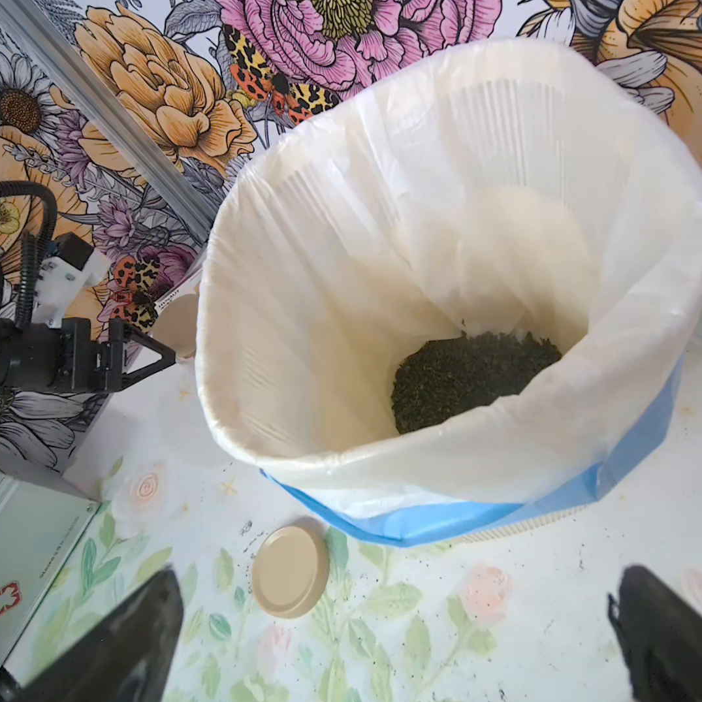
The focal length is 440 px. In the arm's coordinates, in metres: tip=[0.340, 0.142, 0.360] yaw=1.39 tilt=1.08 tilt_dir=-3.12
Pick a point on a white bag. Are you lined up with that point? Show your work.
White bag: pixel (490, 196)
Where the gripper would land, going straight down: (540, 632)
Gap right in the picture: about 0.022 m (measured in the arm's xy plane; from this camera angle, the point appears left of the landing spot)
Gap up in the picture: about 0.270 m
Picture right, in the arm's axes = (cos(yaw), sin(yaw)) = (cos(1.39), sin(1.39)) = (0.180, 0.984)
Picture up, in the arm's axes = (-sin(yaw), cos(yaw)) = (-0.984, 0.180)
Move = gap right * picture right + gap up * picture up = 0.022 * (0.180, 0.984) + 0.270 * (-0.984, 0.180) = (-0.262, 0.070) m
New position = tip + move = (0.340, 0.142) + (-0.262, 0.070) = (0.078, 0.212) m
Distance to move = sqrt((-0.262)^2 + 0.070^2) = 0.271 m
Lined up (within 0.02 m)? 0.271 >= 0.02, so no
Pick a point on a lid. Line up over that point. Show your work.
Lid: pixel (289, 564)
Where the gripper would land, going straight down: (540, 632)
Gap right in the picture: about -0.241 m
Gap up in the picture: about 0.054 m
Picture right, in the arm's axes = (cos(yaw), sin(yaw)) = (cos(1.39), sin(1.39)) = (0.180, 0.984)
Picture up, in the arm's axes = (-sin(yaw), cos(yaw)) = (-0.984, 0.180)
Move = gap right * picture right + gap up * picture up = -0.241 * (0.180, 0.984) + 0.054 * (-0.984, 0.180) = (-0.097, -0.227) m
New position = tip + move = (0.340, 0.142) + (-0.097, -0.227) = (0.243, -0.085) m
Distance to move = sqrt((-0.097)^2 + (-0.227)^2) = 0.247 m
Already lined up (within 0.02 m)? 0.247 >= 0.02, so no
